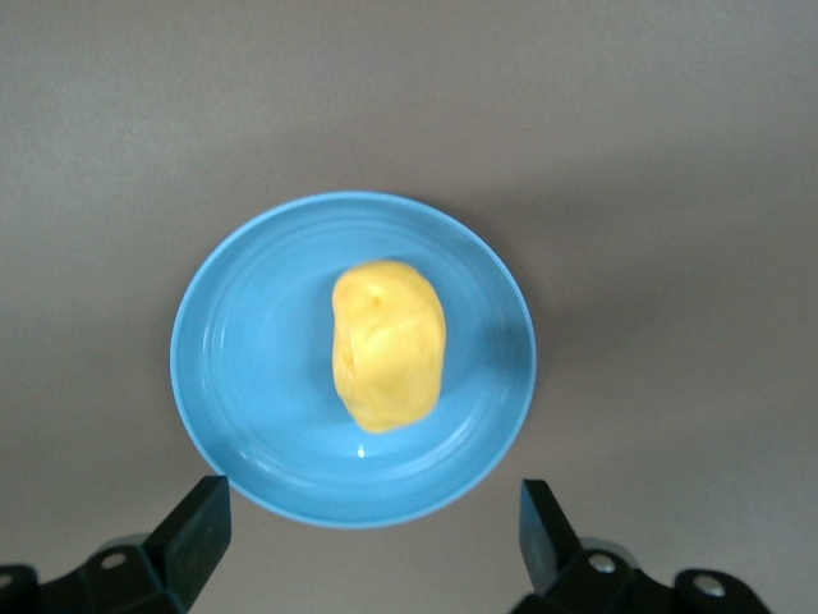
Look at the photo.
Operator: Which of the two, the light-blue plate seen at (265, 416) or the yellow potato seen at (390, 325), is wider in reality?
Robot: the light-blue plate
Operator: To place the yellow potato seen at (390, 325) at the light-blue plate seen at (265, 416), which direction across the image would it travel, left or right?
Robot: left
